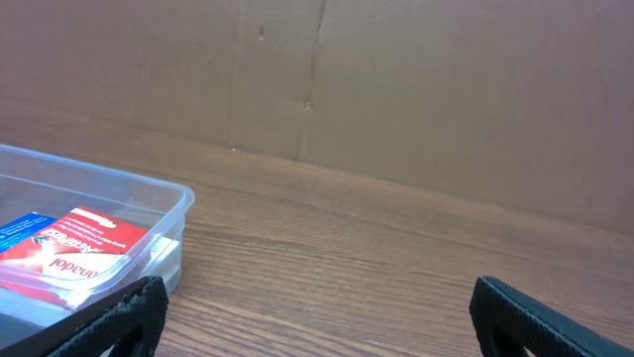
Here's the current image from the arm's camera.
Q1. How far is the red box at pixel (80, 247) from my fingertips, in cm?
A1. 23.8 cm

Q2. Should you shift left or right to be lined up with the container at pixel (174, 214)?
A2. Left

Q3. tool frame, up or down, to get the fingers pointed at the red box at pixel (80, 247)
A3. Down

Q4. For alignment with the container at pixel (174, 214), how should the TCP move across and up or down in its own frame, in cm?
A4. 11.5 cm left and 6.6 cm down

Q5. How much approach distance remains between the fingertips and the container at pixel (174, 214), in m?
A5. 0.153 m

